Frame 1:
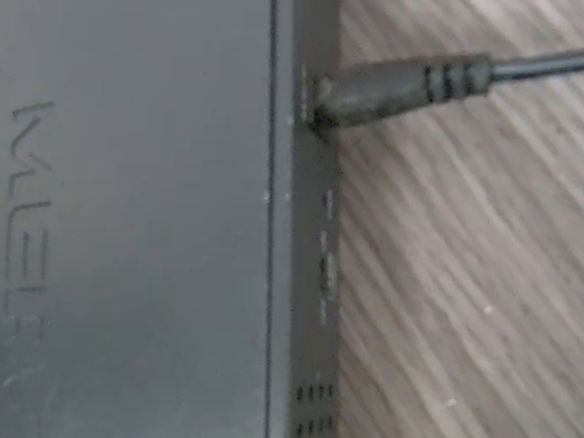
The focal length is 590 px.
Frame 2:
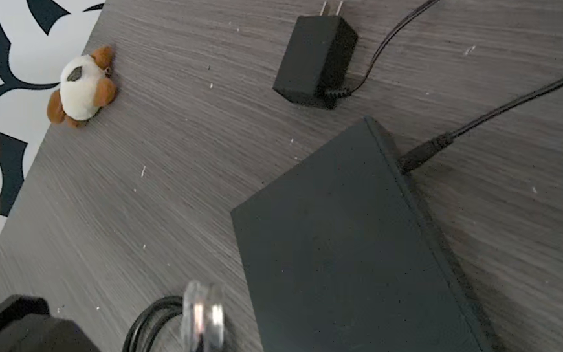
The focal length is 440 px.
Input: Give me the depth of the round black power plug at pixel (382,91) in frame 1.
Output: 9.5 centimeters
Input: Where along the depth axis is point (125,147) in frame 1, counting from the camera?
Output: 10.1 centimeters
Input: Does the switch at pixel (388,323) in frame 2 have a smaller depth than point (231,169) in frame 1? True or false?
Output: false
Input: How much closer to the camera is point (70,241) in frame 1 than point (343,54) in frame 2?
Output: 17.4 centimeters
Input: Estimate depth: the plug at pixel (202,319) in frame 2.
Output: 8.6 centimeters
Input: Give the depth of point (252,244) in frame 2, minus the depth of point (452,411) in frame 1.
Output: 16.1 centimeters
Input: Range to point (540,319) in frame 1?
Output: 9.5 centimeters
